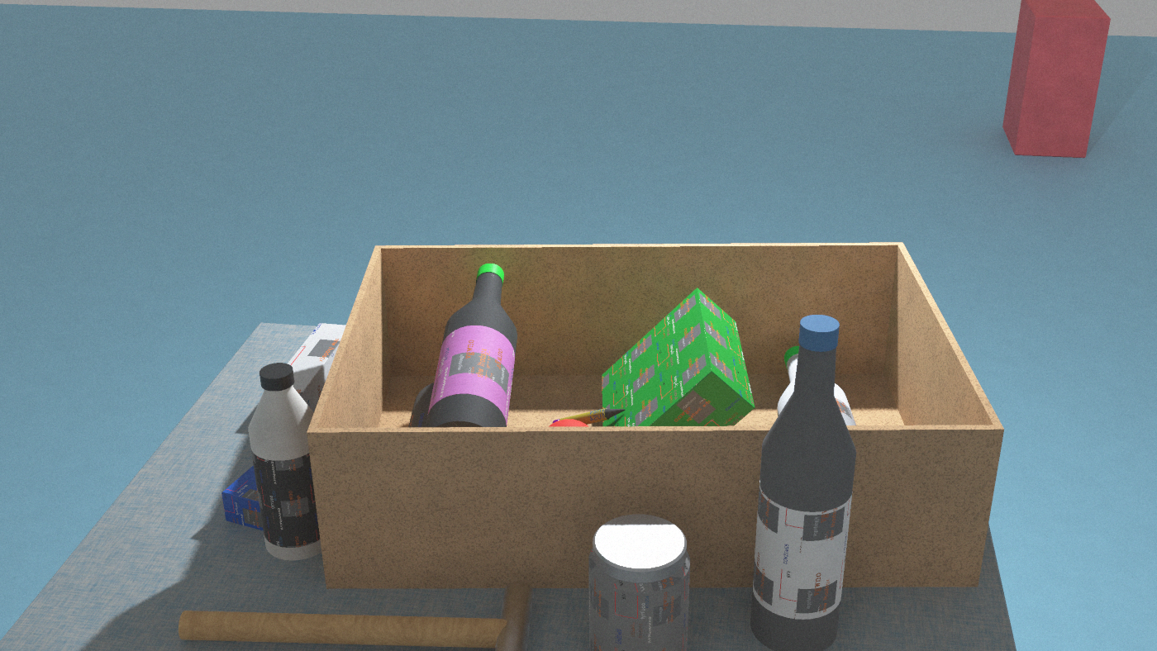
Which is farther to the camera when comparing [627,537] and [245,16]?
[245,16]

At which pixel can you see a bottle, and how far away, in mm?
(284, 467), 1174 mm

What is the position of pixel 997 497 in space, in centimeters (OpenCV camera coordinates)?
(80.4, 33.1, 245.9)

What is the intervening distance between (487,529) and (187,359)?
6.594 ft

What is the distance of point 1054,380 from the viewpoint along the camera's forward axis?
285.7 cm

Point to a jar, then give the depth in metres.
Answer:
(639, 586), 1.027 metres

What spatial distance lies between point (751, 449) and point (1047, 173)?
3.23 meters

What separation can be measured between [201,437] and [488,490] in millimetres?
444

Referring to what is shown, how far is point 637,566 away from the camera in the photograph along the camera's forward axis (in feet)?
3.36

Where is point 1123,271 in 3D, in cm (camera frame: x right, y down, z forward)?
(142.9, -14.2, 336.2)

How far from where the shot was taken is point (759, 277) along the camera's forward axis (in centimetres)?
146.9

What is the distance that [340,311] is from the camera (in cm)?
319.5

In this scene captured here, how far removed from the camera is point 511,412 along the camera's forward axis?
1.46m

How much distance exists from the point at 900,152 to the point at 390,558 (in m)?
3.35

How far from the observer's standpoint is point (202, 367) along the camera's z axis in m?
2.95

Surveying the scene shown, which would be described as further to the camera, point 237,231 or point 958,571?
point 237,231

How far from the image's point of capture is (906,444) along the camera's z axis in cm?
110.8

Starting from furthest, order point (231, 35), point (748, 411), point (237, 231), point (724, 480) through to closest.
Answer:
point (231, 35), point (237, 231), point (748, 411), point (724, 480)

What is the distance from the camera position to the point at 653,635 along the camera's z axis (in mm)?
1047
